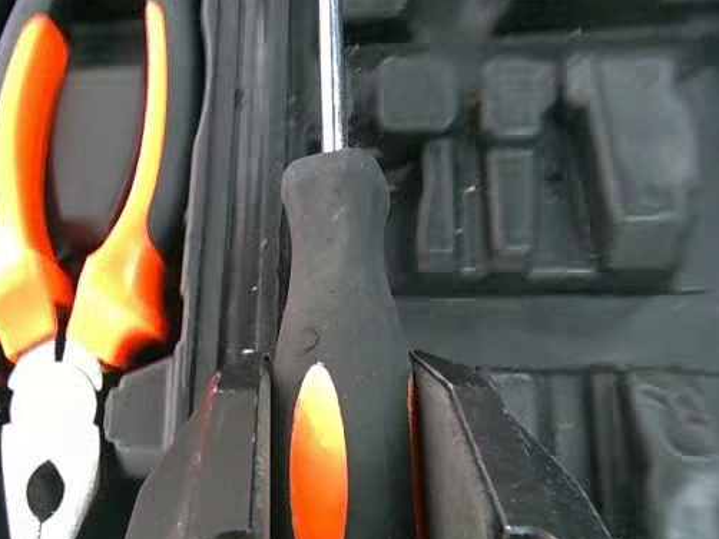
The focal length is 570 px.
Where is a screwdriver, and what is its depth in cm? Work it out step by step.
Location: (337, 415)
Endpoints: (280, 334), (403, 334)
Apparent size = 403 - 280 = 123 px
Real size ≈ 1.8 cm
Depth = focal length · real size / apparent size = 570 · 1.8 / 123 = 8.3 cm
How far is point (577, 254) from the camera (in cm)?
12.1
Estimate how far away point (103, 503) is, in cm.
11.4
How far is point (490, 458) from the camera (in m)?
0.06
